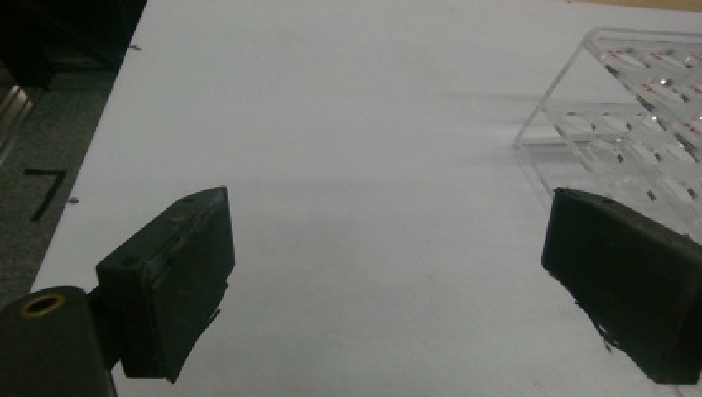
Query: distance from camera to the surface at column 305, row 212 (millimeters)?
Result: 167 mm
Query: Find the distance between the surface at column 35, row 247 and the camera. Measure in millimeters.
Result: 731 mm
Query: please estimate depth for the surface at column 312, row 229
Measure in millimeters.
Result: 162 mm
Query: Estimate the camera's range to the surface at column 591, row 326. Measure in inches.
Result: 6.1 in
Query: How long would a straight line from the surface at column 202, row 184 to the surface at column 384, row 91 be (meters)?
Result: 0.131 m
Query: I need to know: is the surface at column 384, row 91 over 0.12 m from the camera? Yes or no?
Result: yes
